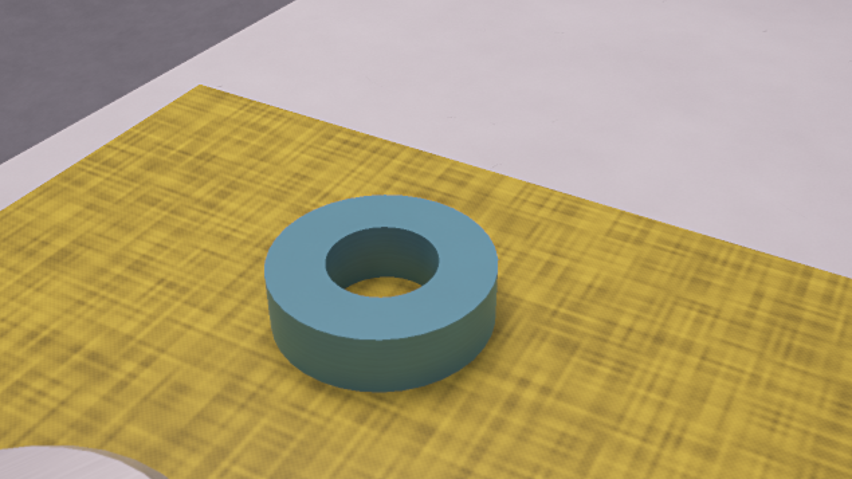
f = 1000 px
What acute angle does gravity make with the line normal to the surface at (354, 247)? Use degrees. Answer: 90
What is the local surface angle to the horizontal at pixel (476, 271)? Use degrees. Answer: 0
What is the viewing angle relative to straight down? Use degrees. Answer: 53
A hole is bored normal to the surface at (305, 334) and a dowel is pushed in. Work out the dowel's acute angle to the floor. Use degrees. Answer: 0
